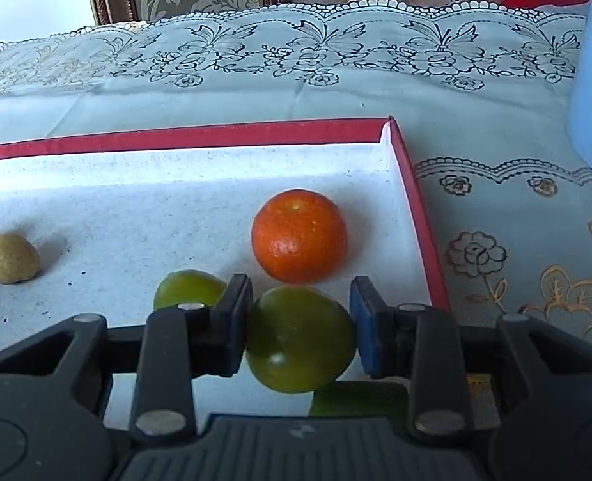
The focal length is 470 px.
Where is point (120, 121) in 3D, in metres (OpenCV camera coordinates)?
(-0.140, -0.091, 0.353)

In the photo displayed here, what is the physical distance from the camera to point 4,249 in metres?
0.21

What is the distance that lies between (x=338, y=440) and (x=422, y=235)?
0.14 m

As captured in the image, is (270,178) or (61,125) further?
(61,125)

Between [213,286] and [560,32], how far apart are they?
0.47 meters

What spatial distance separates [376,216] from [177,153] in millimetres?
120

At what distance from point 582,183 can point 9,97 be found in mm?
519

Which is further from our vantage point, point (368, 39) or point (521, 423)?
point (368, 39)

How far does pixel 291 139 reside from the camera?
26.2 centimetres

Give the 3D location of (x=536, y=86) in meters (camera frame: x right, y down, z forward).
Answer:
(0.200, -0.122, 0.344)

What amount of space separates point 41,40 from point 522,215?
0.65 metres

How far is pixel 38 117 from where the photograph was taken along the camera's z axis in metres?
0.38

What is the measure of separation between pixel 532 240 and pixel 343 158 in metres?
0.11

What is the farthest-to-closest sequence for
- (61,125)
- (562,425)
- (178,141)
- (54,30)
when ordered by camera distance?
(54,30)
(61,125)
(178,141)
(562,425)

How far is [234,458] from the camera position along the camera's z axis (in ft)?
0.18

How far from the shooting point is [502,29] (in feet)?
1.44

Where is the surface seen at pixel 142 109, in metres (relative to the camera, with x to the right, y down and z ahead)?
(-0.125, -0.103, 0.362)

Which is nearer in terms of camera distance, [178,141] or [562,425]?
[562,425]

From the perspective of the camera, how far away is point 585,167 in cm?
26.0

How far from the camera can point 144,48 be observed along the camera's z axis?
1.588 ft

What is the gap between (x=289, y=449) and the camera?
0.185 ft

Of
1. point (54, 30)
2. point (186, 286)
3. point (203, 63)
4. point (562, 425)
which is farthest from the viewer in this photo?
point (54, 30)

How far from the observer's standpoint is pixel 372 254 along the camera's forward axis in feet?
0.73
